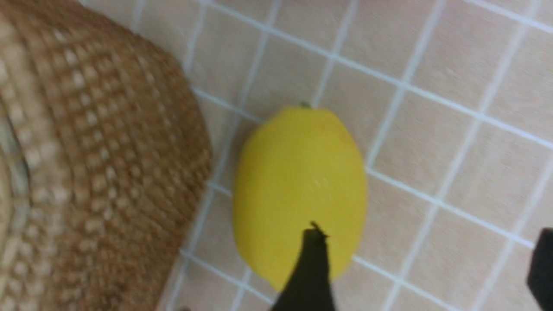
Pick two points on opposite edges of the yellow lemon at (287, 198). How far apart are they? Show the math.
Real size ≈ 6.2 cm
Edge pixels: (233, 198), (367, 198)
Size in pixels = 367 - 233 = 134 px
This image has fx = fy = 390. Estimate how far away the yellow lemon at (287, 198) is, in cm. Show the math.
Depth = focal length × real size / size in pixels = 390 × 6.2 / 134 = 18.0 cm
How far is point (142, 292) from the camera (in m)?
0.20
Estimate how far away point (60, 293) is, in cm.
13.0
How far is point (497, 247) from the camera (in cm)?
19.3
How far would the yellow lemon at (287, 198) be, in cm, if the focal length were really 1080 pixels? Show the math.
Depth = focal length × real size / size in pixels = 1080 × 6.2 / 134 = 50.0 cm
